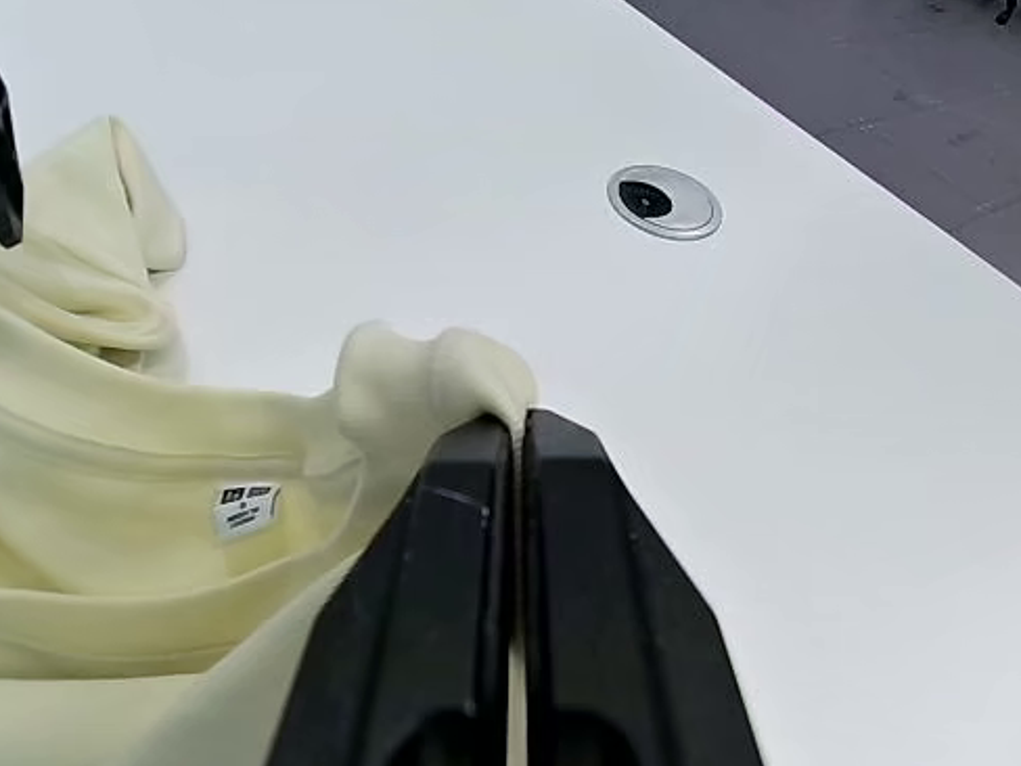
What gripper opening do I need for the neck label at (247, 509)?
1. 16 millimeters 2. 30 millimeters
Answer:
1.
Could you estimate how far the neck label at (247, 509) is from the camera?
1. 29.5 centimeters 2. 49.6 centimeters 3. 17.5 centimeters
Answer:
3.
